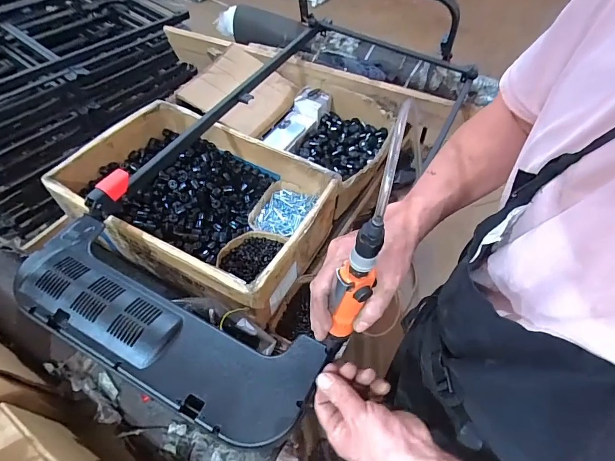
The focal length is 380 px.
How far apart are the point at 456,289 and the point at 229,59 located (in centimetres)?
107.6

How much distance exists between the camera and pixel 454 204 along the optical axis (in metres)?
0.458

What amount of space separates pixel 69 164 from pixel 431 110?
0.909 m

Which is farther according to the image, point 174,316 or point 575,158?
point 174,316

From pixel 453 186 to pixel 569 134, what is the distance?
16.5 cm

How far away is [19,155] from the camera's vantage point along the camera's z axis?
55.03 inches

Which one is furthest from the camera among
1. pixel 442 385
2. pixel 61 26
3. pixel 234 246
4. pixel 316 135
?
pixel 61 26

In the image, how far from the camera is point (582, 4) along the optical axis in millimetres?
307

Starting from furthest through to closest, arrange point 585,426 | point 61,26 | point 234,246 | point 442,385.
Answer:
point 61,26
point 234,246
point 442,385
point 585,426

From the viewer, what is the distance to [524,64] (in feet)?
1.250

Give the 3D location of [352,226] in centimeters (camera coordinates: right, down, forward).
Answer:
(12.4, -1.0, 102.2)

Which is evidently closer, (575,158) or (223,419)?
(575,158)

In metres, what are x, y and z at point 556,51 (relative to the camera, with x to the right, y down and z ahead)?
(0.232, -0.167, 0.344)

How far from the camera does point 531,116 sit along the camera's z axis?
40.4 cm

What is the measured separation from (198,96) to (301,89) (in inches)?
11.82

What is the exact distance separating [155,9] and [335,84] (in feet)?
3.918

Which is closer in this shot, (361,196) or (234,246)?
(234,246)

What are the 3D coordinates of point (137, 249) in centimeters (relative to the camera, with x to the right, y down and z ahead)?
(-33.6, 3.8, 75.8)

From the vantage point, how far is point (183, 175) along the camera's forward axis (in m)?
0.937

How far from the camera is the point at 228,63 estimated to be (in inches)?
45.61

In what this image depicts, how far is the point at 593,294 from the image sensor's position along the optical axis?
9.86 inches

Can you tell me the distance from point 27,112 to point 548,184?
1612mm

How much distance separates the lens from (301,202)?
2.977ft
